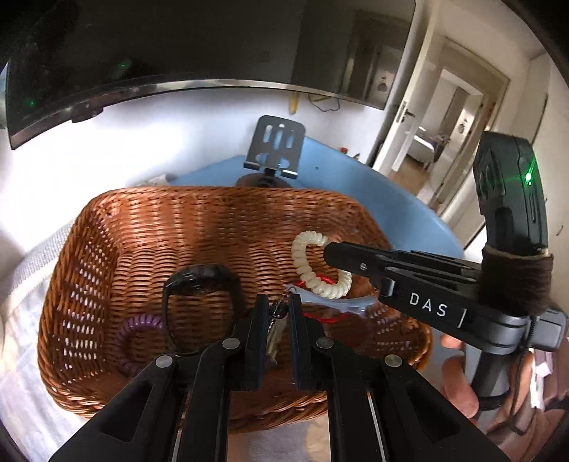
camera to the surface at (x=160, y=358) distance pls Approximately 2.6 inches
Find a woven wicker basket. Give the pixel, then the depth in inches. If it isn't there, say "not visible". (x=221, y=227), 8.4 inches
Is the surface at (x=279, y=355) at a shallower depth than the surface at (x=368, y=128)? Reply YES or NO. YES
